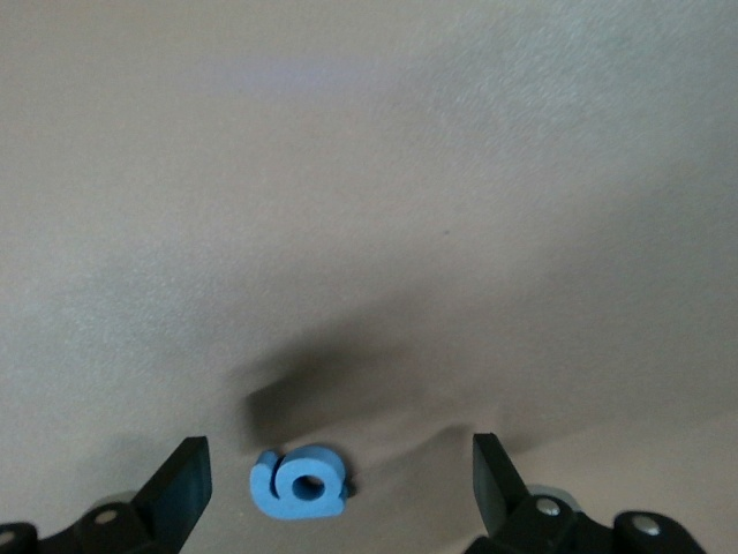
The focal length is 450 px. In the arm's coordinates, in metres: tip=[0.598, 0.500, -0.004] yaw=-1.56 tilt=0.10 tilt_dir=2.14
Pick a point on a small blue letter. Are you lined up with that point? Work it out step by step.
Small blue letter: pixel (301, 486)
Going straight down, the gripper lands at: (342, 441)
Offset right in the picture ≈ -0.014 m
Offset up in the picture ≈ -0.016 m
Picture right, in the arm's axes = (cos(yaw), sin(yaw)) = (cos(-1.56), sin(-1.56)) = (0.011, -1.000)
Picture up, in the arm's axes = (-sin(yaw), cos(yaw)) = (1.000, 0.011)
Move = offset right × picture right + offset up × picture up = -0.014 × (0.011, -1.000) + (-0.016) × (1.000, 0.011) = (-0.016, 0.014) m
New position = tip + move = (0.598, 0.500) + (-0.016, 0.014) = (0.582, 0.514) m
Distance to move = √((-0.016)² + 0.014²) = 0.021 m
Lined up (within 0.02 m)? 0.021 ≥ 0.02, so no
